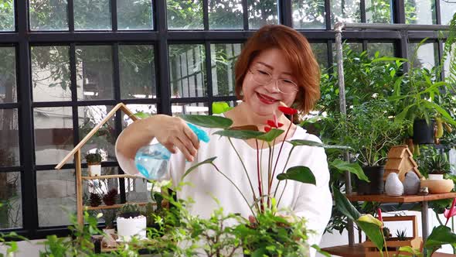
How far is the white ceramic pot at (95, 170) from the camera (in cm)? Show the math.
Opposite edges: (87, 170), (101, 170)
Physical size ≈ 8.8 cm
Size in the image = 101 - 87 = 14 px
Focal length ≈ 640 px
Depth = focal length * physical size / size in the image = 640 * 8.8 / 14 = 402.3 cm
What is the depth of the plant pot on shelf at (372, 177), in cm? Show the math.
Opposite edges: (354, 180), (383, 180)
Physical size ≈ 17.5 cm
Size in the image = 383 - 354 = 29 px
Depth = focal length * physical size / size in the image = 640 * 17.5 / 29 = 386.2 cm
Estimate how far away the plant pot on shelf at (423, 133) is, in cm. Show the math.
Opposite edges: (423, 119), (423, 144)
Physical size ≈ 16.5 cm
Size in the image = 144 - 119 = 25 px
Depth = focal length * physical size / size in the image = 640 * 16.5 / 25 = 422.4 cm
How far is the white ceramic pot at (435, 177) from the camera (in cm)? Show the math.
Opposite edges: (428, 176), (443, 177)
Physical size ≈ 9.5 cm
Size in the image = sqrt((443 - 428)^2 + (177 - 176)^2) = 15 px
Depth = focal length * physical size / size in the image = 640 * 9.5 / 15 = 405.3 cm
